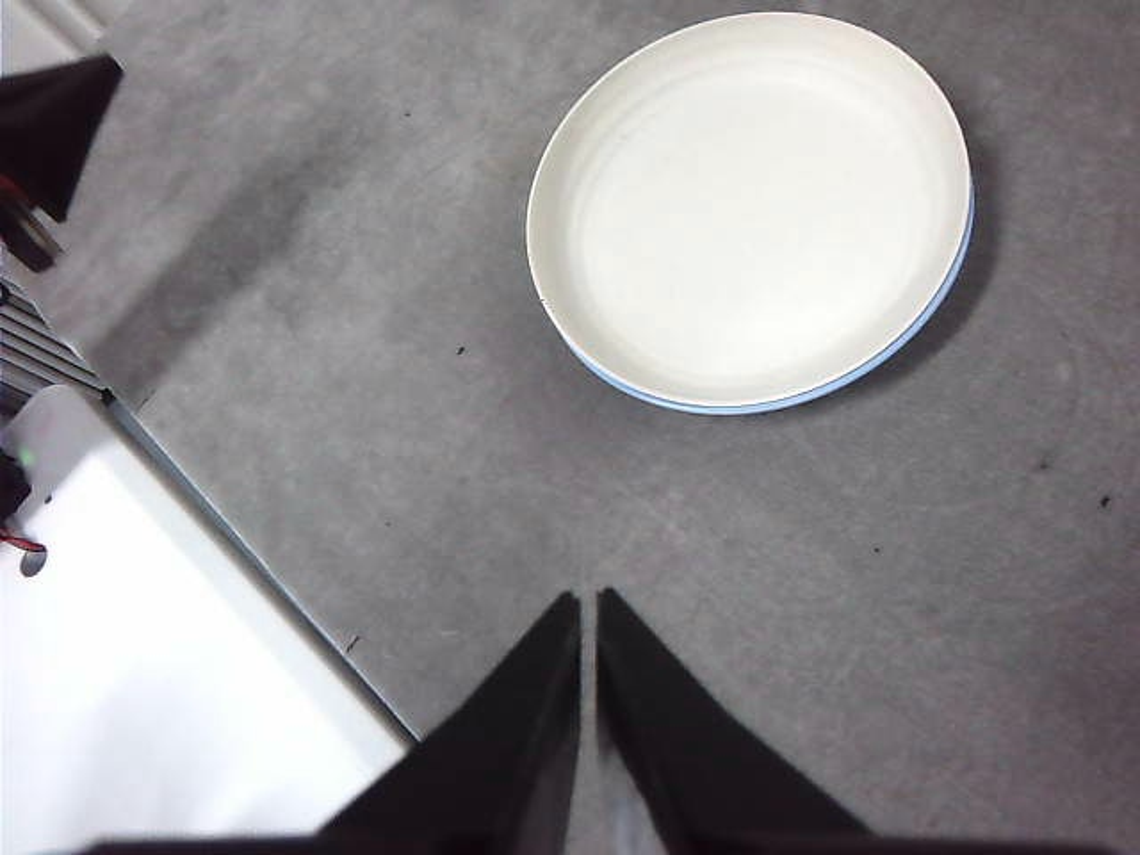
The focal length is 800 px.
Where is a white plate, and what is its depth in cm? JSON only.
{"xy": [752, 205], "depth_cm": 39.3}
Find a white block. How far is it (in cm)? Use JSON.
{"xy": [123, 659], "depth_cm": 42.0}
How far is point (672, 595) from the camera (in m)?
0.35
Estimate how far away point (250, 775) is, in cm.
37.4
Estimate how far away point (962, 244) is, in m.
0.33
